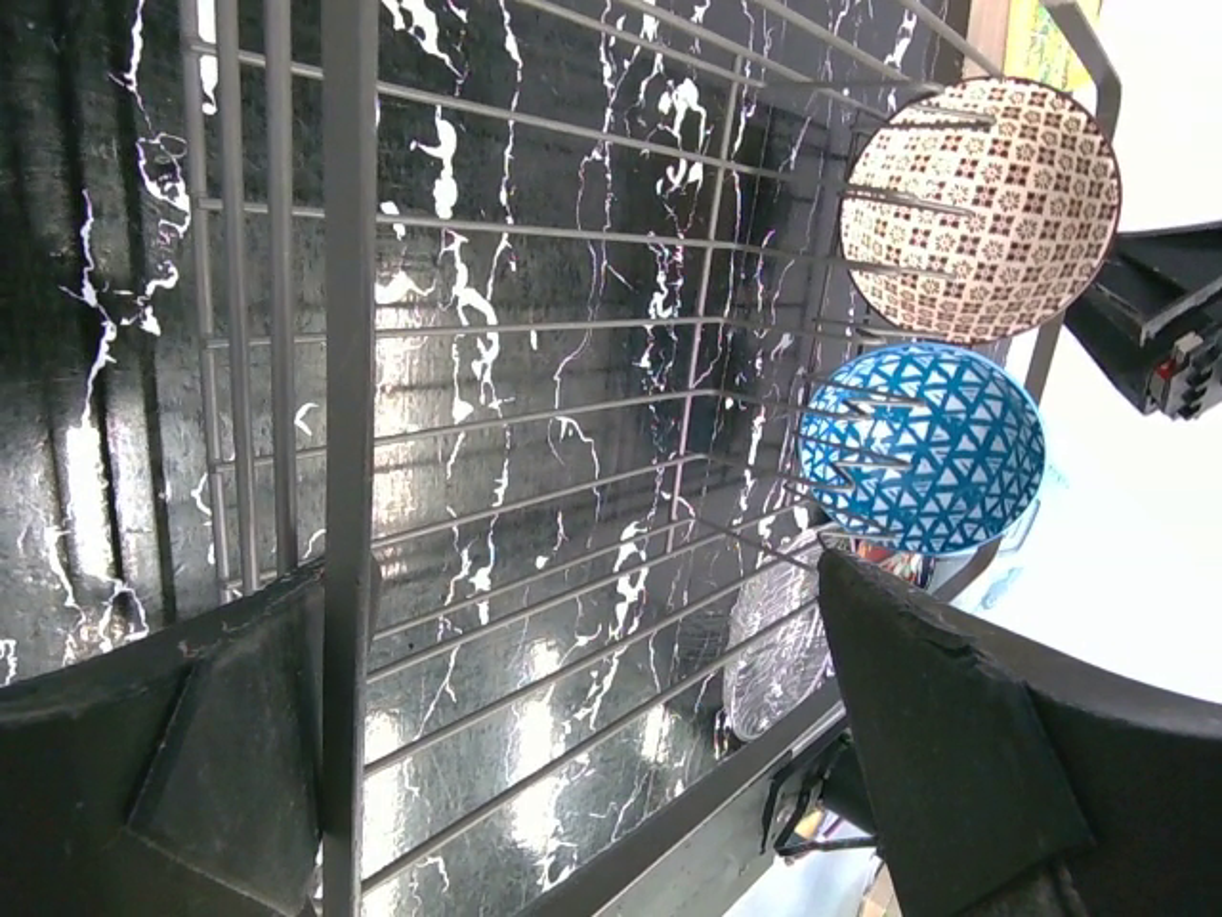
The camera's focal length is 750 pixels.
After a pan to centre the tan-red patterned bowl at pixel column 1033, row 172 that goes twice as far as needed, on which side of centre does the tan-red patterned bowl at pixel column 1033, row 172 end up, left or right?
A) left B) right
A)
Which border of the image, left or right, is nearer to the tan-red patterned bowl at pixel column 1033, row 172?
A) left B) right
B)
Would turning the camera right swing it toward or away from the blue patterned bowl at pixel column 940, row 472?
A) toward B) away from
A)
